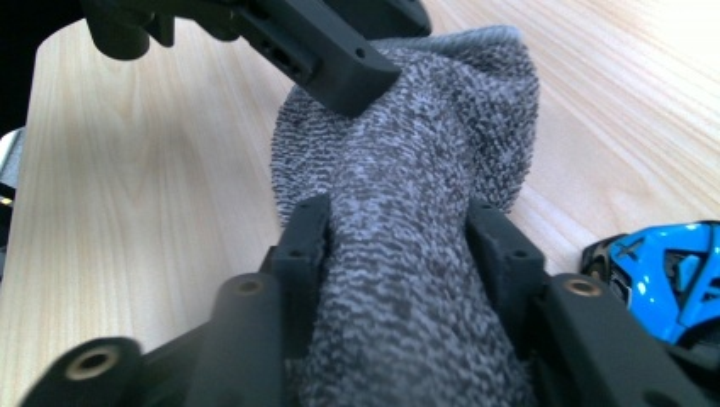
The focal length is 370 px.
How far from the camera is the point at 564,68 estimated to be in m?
0.17

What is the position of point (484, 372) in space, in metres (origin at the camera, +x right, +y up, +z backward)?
(0.021, -0.028, -0.061)

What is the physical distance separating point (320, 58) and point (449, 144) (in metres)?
0.04

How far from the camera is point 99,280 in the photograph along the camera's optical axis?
0.17 metres

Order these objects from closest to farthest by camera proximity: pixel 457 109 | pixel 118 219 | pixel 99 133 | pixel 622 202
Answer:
pixel 457 109 → pixel 622 202 → pixel 118 219 → pixel 99 133

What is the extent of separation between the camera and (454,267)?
72mm

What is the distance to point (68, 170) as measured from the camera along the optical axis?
0.21 m

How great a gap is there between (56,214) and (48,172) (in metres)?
0.04

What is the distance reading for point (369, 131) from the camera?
0.09 m

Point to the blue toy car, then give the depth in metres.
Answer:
(666,275), 0.097 metres

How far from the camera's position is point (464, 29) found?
0.666 feet

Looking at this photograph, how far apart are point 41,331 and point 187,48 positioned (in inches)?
7.59

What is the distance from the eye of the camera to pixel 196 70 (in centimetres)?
24.1

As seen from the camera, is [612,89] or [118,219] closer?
[612,89]

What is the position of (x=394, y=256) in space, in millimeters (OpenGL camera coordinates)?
(7, -10, -69)

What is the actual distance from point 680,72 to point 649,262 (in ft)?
0.36

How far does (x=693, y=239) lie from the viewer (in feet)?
0.34

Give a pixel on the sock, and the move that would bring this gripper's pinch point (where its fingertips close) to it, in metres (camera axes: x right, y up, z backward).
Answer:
(408,195), offset (0.001, 0.008, 0.036)

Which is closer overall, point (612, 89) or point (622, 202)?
point (622, 202)
